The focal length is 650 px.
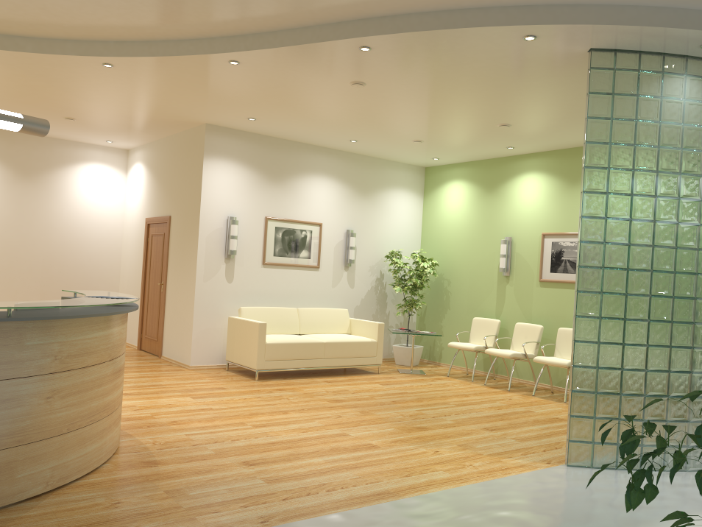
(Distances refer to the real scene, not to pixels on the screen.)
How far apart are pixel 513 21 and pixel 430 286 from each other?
659cm

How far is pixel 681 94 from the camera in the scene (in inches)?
208

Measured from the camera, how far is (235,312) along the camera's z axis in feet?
30.3

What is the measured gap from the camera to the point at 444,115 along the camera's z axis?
766cm

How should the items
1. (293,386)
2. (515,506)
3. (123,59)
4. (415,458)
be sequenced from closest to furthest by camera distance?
(515,506) < (415,458) < (123,59) < (293,386)

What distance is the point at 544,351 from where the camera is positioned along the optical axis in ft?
30.1

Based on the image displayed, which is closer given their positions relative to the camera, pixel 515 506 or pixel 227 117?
pixel 515 506

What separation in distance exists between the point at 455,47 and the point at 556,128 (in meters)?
3.04

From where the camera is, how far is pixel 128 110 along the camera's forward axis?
839 centimetres

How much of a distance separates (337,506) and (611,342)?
2.62 m

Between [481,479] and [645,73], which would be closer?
[481,479]

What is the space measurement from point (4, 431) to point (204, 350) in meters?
5.34

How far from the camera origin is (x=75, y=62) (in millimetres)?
6466

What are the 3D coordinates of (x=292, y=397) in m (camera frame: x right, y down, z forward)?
(-0.66, 1.51, 7.35)

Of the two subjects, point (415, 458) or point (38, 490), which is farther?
point (415, 458)

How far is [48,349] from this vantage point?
152 inches

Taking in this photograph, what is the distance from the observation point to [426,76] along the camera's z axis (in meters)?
6.22

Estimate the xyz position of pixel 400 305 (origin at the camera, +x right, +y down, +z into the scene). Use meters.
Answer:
(0.82, 0.68, 10.71)

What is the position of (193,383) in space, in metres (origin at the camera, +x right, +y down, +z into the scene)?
(-1.90, 1.44, 7.84)

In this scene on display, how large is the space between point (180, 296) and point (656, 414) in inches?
250

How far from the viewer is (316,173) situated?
999cm

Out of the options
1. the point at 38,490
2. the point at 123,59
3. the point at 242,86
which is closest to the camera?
the point at 38,490

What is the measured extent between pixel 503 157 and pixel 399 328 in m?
3.05
